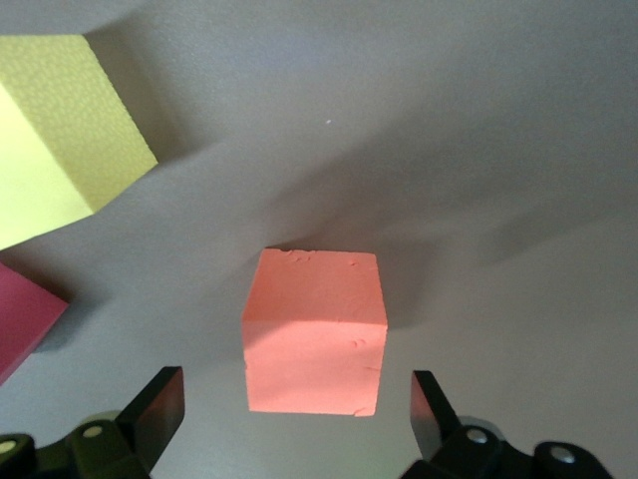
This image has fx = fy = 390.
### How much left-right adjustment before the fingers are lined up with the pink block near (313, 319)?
right 0.7 cm

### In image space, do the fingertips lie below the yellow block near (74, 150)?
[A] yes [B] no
A

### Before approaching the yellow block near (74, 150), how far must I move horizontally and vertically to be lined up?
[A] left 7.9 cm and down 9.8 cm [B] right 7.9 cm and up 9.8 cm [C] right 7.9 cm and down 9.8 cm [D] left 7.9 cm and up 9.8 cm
D

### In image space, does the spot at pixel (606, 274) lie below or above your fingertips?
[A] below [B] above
B

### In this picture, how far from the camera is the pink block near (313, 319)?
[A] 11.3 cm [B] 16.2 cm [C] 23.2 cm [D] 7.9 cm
B

